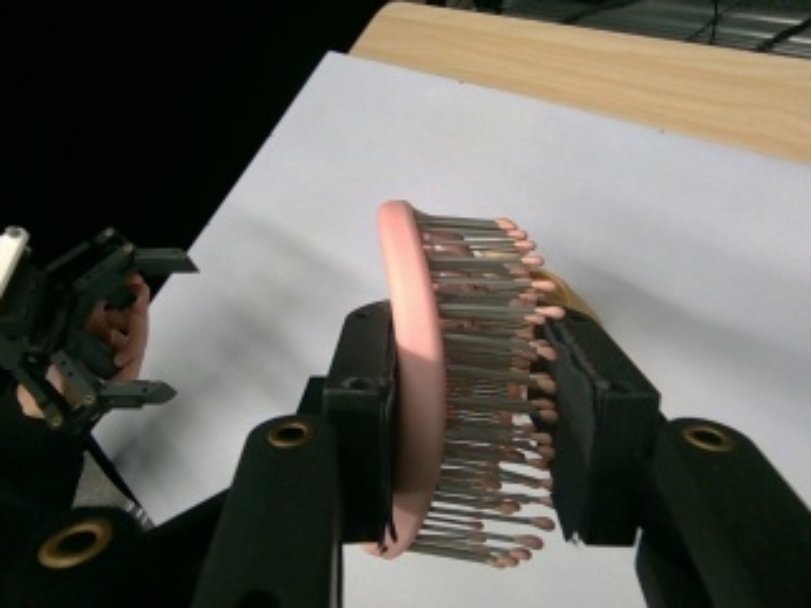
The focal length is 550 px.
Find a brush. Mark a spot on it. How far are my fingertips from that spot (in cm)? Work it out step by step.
Where the fingertips would meet: pixel (453, 336), depth: about 11.2 cm
Brush: pixel (472, 285), depth: about 9.8 cm
Ahead = object depth - fingertip depth = 9.8 - 11.2 = -1.4 cm
Right of the fingertips: about 0.2 cm
Down from the fingertips: about -1.0 cm
Total distance = sqrt(ahead^2 + right^2 + down^2) = sqrt((-1.4)^2 + 0.2^2 + (-1.0)^2) = 1.7 cm
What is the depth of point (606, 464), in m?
0.074
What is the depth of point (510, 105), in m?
0.490
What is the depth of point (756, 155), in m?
0.375
